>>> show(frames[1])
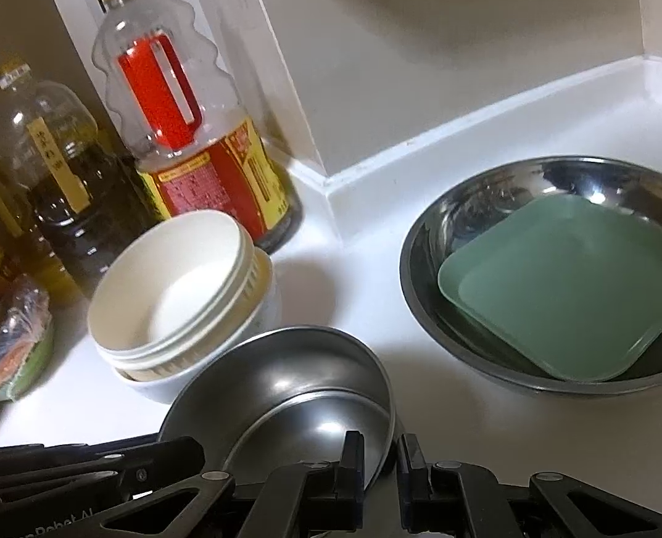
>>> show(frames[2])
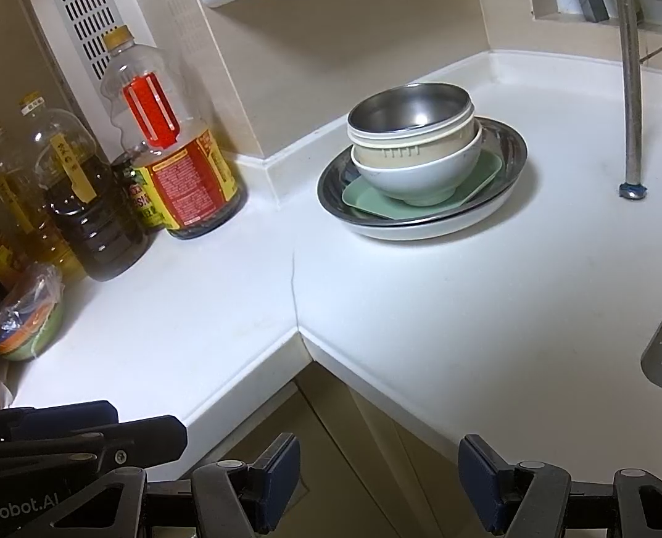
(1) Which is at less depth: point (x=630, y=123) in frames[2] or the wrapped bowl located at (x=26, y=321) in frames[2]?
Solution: Point (x=630, y=123) in frames[2] sits closer.
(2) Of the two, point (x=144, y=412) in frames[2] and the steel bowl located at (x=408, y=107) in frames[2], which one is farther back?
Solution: The steel bowl located at (x=408, y=107) in frames[2] is farther.
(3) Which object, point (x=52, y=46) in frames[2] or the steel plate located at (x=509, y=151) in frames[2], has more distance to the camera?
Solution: Point (x=52, y=46) in frames[2] is deeper.
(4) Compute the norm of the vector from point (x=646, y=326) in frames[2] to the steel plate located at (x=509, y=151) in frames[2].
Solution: Somewhere around 22.6 cm.
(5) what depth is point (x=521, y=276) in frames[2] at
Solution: Somewhere near 35.7 cm.
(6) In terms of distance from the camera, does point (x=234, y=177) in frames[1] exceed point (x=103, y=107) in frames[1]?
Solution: Nope.
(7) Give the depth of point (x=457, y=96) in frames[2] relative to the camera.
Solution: The camera is 40.9 cm from point (x=457, y=96) in frames[2].
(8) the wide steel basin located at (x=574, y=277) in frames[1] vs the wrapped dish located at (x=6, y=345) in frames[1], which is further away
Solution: The wrapped dish is deeper.
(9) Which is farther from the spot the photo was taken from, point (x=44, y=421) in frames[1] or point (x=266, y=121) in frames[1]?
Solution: That's point (x=266, y=121) in frames[1].
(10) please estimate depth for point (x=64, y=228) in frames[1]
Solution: Approximately 41.1 cm.
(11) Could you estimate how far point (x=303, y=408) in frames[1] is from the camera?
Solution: 20.6 cm.
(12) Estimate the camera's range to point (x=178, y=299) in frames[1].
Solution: That's 33.7 cm.
